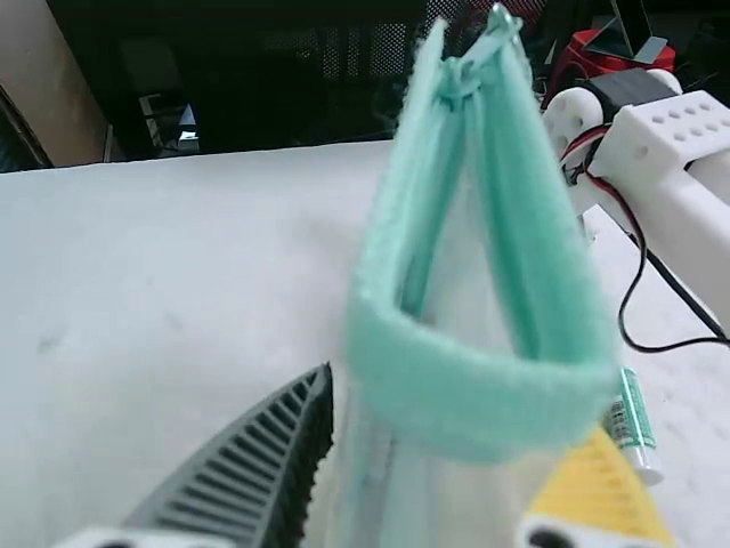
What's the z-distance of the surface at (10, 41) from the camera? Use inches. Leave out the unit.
35

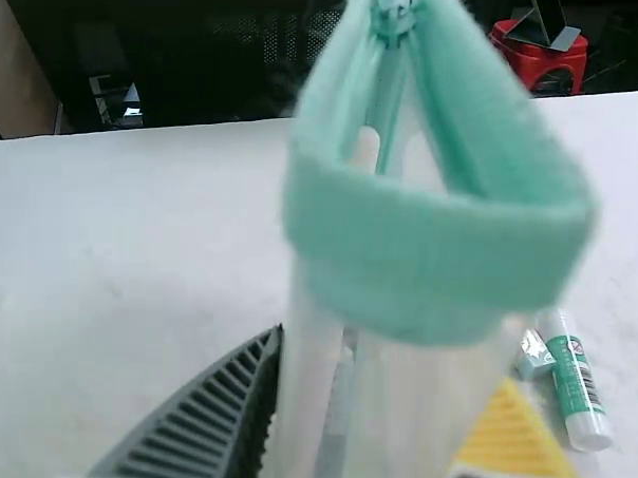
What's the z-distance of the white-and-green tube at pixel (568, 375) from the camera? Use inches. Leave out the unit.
10

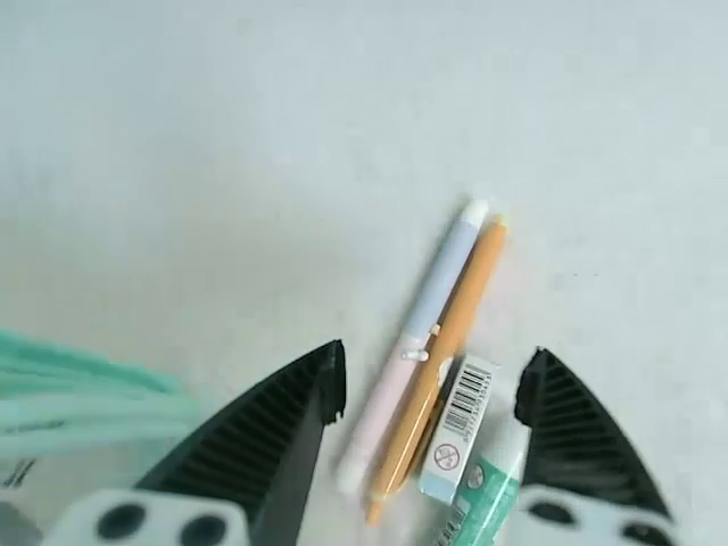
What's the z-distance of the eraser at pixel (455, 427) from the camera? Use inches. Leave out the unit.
9

